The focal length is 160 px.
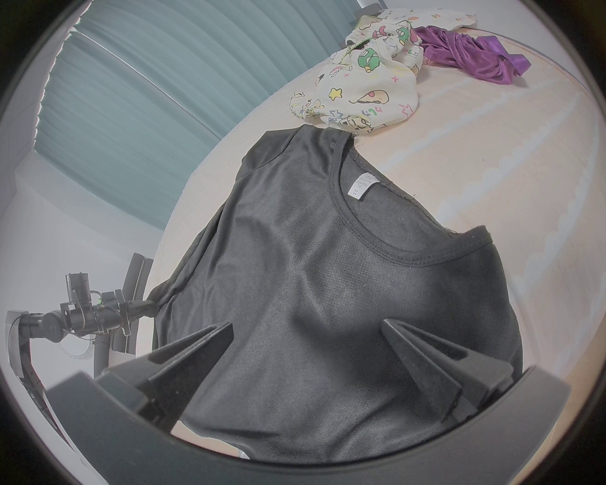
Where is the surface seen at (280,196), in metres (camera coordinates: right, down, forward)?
(-0.029, -0.061, 0.209)

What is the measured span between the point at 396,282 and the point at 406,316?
2.3 cm

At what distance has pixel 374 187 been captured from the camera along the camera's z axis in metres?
0.14

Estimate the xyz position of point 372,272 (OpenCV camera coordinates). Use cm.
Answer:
(5.2, 2.2, 11.3)

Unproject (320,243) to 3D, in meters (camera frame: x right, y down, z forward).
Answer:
(0.017, 0.001, 0.146)

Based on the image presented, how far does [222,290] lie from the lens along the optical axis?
7.97 inches

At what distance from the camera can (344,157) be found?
0.18 m

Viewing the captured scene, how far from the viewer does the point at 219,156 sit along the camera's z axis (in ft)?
2.20

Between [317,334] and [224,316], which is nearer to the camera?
[317,334]

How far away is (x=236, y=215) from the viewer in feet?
0.84

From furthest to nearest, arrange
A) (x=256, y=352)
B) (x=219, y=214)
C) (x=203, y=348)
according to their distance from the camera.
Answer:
(x=219, y=214) → (x=256, y=352) → (x=203, y=348)

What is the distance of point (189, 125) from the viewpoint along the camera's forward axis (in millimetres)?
1091

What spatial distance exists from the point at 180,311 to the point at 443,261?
0.39 meters

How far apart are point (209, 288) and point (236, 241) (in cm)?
8.4

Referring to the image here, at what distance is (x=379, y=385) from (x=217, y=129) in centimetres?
179.4

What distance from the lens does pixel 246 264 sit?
194 millimetres

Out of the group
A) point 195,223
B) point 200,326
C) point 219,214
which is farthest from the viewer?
point 195,223

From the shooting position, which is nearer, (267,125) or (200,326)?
(200,326)

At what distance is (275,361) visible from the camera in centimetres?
12.1

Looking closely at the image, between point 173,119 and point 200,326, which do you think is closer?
point 200,326

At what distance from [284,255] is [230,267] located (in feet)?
0.32

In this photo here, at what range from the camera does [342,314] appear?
10.9 centimetres

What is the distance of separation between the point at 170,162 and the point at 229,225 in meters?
1.81
